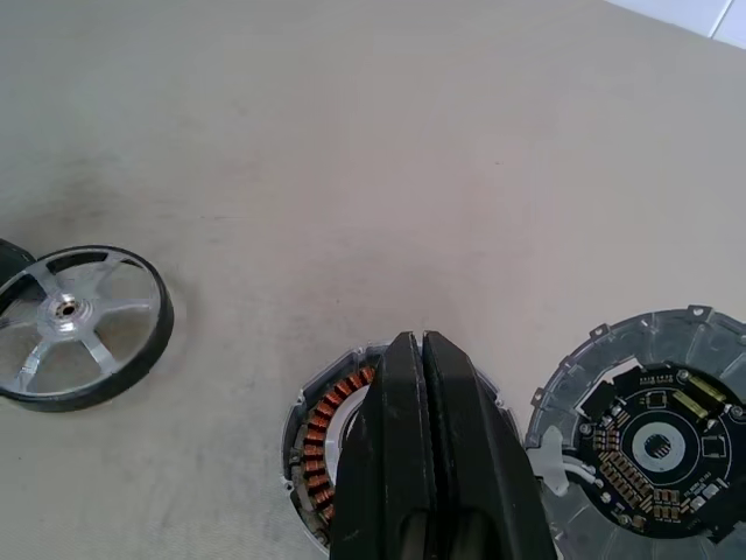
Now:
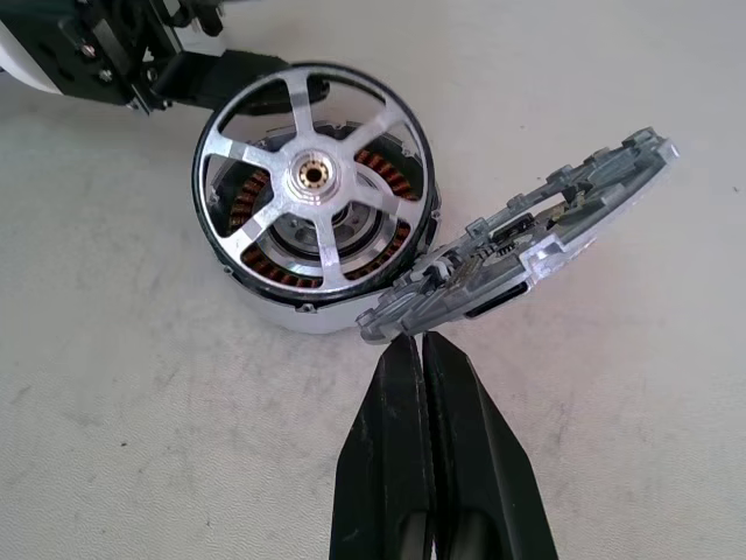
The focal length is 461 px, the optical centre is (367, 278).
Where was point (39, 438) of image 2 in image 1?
out of view
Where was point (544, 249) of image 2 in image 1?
moved
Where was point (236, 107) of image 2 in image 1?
moved
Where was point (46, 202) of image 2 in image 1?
[45, 422]
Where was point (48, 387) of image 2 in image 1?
out of view
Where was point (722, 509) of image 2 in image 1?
out of view
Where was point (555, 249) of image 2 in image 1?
moved
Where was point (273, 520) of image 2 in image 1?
out of view
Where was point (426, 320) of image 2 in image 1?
on the gripper
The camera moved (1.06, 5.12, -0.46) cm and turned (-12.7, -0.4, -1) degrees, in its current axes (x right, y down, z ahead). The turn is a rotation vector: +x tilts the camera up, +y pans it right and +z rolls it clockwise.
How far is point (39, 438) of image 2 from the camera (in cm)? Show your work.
In image 1: out of view, so can't triangulate
Estimated depth ≈ 16.9 cm
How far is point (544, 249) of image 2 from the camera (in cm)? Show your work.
In image 1: it moved, so can't triangulate
Estimated depth ≈ 9.0 cm
